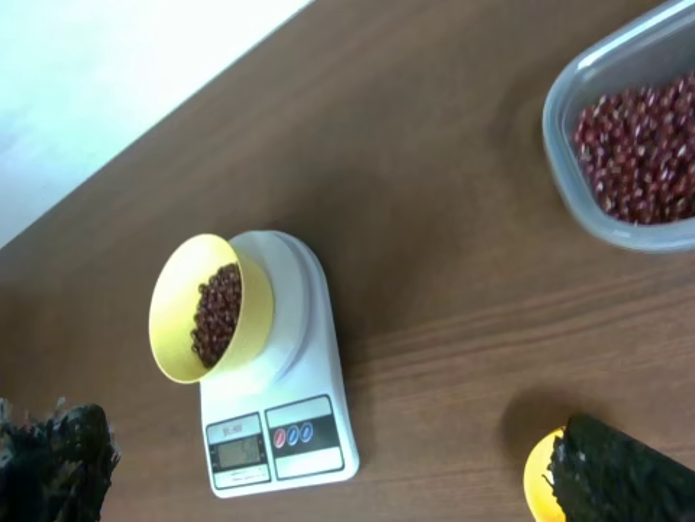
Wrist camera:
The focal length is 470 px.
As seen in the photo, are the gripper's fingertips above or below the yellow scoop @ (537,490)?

above

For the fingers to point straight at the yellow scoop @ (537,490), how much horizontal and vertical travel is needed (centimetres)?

11.2 right; 15.7 down

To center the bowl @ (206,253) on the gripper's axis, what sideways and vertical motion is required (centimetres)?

11.7 left; 9.2 down

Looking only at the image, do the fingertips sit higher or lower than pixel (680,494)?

higher

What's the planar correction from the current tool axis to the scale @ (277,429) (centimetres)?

5.1 left; 21.0 down

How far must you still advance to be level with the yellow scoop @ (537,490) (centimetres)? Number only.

11.5

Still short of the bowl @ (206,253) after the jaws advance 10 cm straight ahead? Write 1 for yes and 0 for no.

1

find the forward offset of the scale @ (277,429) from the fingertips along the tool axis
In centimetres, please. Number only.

21.5

